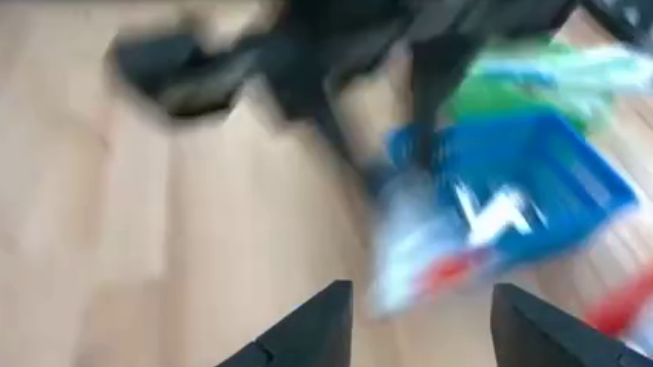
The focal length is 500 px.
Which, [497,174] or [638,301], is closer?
[638,301]

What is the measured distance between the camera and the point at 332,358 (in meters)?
0.079

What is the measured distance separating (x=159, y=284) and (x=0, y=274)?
99 millimetres

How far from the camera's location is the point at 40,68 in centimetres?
50.6

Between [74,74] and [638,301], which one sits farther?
[74,74]

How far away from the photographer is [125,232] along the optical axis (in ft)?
1.192

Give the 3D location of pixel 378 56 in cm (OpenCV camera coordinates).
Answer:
(2.2, -5.3, 20.9)

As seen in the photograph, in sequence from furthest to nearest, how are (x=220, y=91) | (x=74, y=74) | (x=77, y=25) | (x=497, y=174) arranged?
(x=77, y=25) > (x=74, y=74) > (x=497, y=174) > (x=220, y=91)

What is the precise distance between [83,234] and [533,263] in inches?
12.53

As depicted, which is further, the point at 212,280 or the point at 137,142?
the point at 137,142

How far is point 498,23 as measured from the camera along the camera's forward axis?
195 mm

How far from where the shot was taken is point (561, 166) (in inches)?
14.94

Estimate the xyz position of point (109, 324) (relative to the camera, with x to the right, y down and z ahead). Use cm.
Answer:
(-12.9, 8.6, 31.2)

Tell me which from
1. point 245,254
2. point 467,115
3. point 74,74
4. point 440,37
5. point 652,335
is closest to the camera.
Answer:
point 440,37

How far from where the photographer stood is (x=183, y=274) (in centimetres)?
33.9

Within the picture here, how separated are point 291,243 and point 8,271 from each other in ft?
0.587

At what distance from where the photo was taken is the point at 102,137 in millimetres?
436

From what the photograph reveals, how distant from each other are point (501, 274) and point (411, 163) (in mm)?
186

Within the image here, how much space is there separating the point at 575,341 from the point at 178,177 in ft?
1.203

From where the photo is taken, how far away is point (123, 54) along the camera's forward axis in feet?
0.646

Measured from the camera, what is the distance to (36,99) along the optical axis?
0.470 m

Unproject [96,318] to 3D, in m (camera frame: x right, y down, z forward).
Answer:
(-0.138, 0.082, 0.315)

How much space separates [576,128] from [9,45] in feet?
1.757
